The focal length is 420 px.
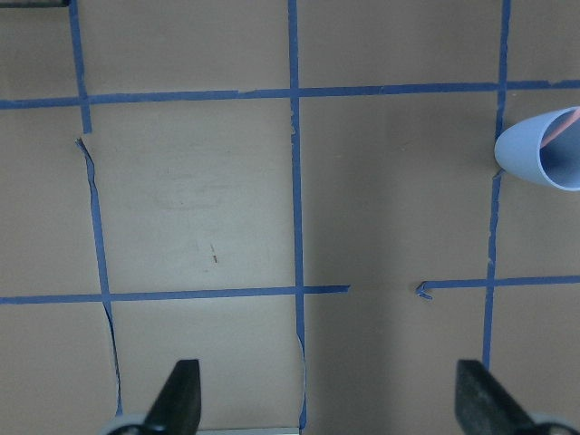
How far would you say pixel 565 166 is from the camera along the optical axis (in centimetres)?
45.2

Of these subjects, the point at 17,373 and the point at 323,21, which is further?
the point at 17,373

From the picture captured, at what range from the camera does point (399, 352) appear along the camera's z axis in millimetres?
539

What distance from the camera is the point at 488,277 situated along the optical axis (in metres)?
0.523

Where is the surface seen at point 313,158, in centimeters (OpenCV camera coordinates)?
(2.2, -6.9, 49.2)

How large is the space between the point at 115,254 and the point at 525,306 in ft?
1.689

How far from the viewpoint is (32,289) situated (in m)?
0.512

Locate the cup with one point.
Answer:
(544, 154)

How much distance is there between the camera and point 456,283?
0.524 meters

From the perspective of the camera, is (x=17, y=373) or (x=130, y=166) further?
(x=17, y=373)

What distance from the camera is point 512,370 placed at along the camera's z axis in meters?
0.547

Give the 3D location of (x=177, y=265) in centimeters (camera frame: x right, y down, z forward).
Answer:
(-14.3, 6.0, 51.1)

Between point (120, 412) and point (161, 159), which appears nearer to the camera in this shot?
point (161, 159)

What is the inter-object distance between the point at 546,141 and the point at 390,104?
170mm

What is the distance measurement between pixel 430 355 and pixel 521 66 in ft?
1.203

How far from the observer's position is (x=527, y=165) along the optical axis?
414mm

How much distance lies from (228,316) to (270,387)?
0.363ft

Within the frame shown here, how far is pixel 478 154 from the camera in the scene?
49.6 cm
